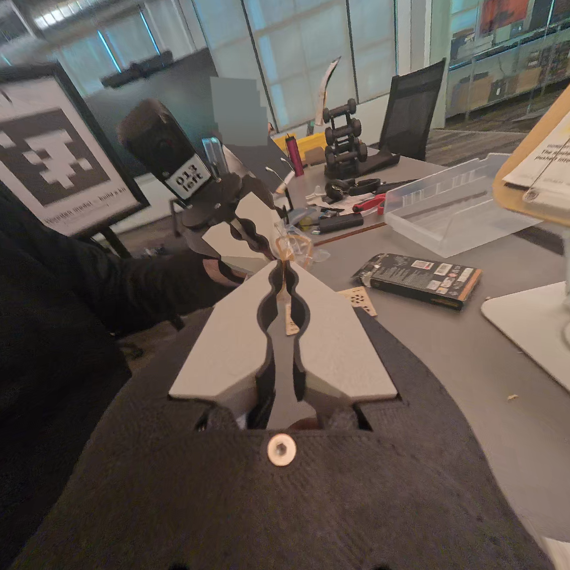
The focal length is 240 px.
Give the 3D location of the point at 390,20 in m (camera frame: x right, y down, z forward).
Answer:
(1.673, -4.211, 3.801)

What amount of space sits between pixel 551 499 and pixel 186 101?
3.977 meters

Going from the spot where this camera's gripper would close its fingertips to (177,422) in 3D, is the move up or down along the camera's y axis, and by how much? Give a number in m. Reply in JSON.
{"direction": "down", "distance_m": 0.048}

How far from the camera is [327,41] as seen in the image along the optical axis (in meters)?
3.895

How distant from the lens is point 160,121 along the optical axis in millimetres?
183

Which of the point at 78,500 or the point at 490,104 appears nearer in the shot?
the point at 78,500

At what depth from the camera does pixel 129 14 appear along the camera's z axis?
3.492m

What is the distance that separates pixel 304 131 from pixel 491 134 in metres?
2.853

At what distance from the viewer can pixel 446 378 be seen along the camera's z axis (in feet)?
1.000

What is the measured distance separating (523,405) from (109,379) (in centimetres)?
48.7

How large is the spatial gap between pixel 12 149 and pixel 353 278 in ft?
2.393

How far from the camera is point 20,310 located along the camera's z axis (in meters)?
0.240

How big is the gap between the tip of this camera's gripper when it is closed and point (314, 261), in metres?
0.487

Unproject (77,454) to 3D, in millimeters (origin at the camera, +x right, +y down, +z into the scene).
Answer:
(-212, 173, 244)

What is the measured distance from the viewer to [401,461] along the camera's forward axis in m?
0.048

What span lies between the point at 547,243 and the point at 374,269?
0.305m

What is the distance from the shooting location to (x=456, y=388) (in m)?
0.292

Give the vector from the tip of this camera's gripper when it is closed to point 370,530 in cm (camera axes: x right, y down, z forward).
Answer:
(1.4, 5.6, -11.3)

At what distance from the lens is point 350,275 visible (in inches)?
21.22

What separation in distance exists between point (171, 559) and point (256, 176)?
933mm

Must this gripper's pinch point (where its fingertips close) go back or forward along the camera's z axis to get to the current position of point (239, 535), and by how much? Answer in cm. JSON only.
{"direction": "back", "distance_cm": 11.3}

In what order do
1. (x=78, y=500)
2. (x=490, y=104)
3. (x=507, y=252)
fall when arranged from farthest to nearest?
(x=490, y=104) → (x=507, y=252) → (x=78, y=500)

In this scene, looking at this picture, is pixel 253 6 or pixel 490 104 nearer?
pixel 253 6

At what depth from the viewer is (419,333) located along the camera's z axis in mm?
369

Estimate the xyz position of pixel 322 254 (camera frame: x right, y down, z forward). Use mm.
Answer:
(98, -79, 617)

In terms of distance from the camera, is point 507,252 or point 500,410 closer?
point 500,410

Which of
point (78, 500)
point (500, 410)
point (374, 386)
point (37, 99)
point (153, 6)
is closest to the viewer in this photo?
point (78, 500)
